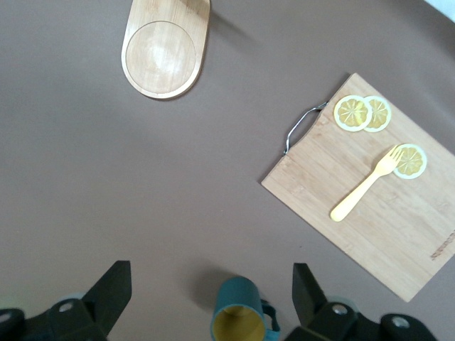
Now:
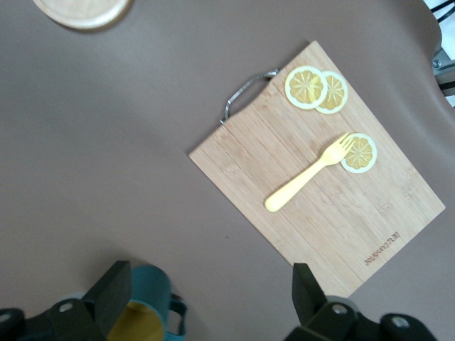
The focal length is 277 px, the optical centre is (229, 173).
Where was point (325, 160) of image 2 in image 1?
[378, 172]
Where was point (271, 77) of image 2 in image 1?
[321, 109]
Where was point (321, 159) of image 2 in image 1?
[375, 171]
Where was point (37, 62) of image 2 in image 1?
[137, 128]
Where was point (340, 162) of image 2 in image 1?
[392, 171]
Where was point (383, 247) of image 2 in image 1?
[447, 242]
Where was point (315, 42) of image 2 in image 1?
[354, 74]
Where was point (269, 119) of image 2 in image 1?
[324, 144]
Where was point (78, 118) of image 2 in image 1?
[171, 166]
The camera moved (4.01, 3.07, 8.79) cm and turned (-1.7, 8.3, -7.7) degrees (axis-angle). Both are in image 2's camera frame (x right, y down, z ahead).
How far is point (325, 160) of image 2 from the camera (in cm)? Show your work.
Match in image 1: (378, 172)
Lens distortion: small
With the camera's turn undone = (378, 172) rotated by (1.7, -8.3, 7.7) degrees = (329, 180)
Shift in y = 180 - 160 = 20 px
Pixels from centre = 180 - 173 = 7 px
Depth = (focal length * move down - pixels from centre * move ahead) / shift = (277 * 3.07 - 7 * 8.79) / 20 = (850.39 - 61.53) / 20 = 788.86 / 20 = 39.4 cm
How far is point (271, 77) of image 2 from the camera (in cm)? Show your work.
Match in image 1: (321, 109)
Lens distortion: small
With the camera's turn undone = (321, 109) rotated by (1.7, -8.3, 7.7) degrees = (287, 113)
Shift in y = 113 - 77 = 36 px
Pixels from centre = 113 - 173 = -60 px
Depth = (focal length * move down - pixels from centre * move ahead) / shift = (277 * 3.07 - (-60) * 8.79) / 36 = (850.39 - (-527.4)) / 36 = 1377.79 / 36 = 38.3 cm
